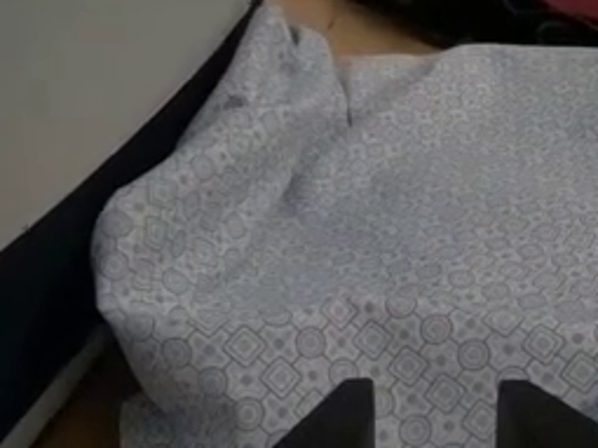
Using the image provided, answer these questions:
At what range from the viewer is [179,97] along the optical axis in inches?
8.52

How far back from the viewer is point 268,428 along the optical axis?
0.537 feet

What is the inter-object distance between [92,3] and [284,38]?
0.102 m

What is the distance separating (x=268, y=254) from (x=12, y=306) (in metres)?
0.077

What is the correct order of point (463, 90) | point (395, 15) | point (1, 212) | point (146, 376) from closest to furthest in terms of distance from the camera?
point (1, 212)
point (146, 376)
point (463, 90)
point (395, 15)

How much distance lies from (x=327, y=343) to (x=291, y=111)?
0.298 ft

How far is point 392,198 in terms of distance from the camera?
0.252m

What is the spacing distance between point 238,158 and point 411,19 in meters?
0.391

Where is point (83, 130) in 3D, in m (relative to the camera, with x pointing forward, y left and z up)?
(0.170, 0.046, 0.020)

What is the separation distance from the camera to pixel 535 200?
227mm

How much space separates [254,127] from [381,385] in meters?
0.088

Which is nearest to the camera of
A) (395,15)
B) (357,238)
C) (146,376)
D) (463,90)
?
(146,376)

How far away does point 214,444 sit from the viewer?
172 millimetres

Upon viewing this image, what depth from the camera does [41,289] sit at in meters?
0.172

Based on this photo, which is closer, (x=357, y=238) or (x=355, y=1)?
(x=357, y=238)

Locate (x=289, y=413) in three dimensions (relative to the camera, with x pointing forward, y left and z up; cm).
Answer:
(16.4, 0.2, -4.1)

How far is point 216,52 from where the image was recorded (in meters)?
0.233

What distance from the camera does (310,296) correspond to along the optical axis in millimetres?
188

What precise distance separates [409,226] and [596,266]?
0.061m

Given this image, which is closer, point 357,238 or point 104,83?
point 104,83

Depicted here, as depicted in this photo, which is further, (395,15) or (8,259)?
(395,15)

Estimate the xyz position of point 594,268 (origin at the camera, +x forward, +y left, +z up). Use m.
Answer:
(0.193, -0.078, -0.012)

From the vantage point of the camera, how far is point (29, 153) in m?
0.152
